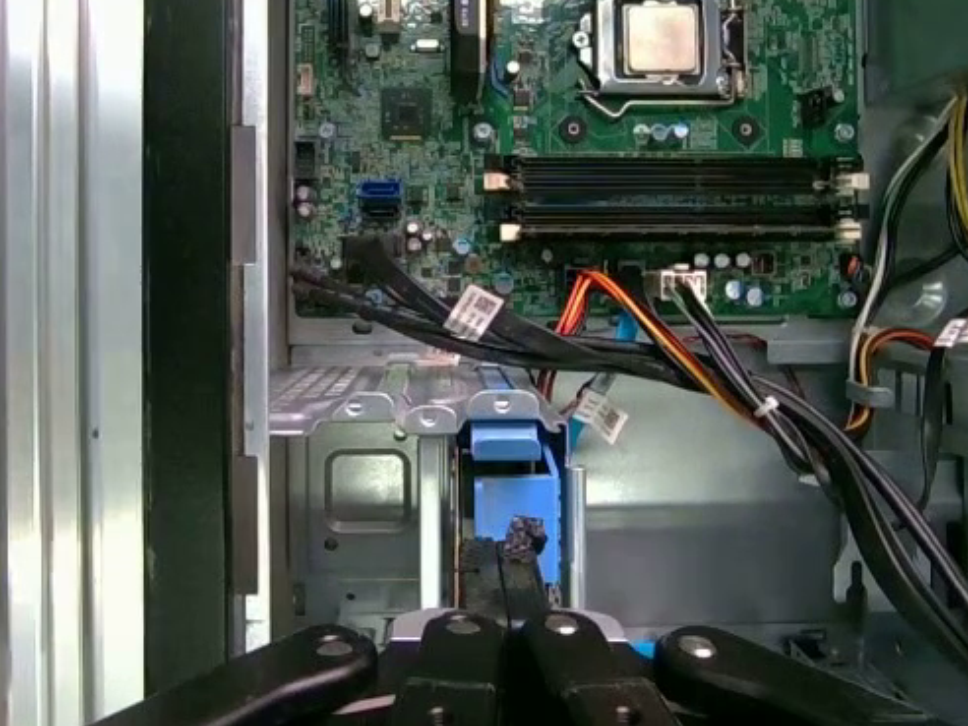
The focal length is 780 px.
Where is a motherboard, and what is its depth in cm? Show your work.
Location: (575, 16)
Endpoints: (296, 53), (858, 53)
Apparent span = 858 - 296 = 562 px
Physical span ≈ 24.4 cm
Depth = focal length × physical span / apparent span = 780 × 24.4 / 562 = 33.9 cm
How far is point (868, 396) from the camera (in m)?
0.304
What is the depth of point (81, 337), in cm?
34.6
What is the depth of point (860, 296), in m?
0.331
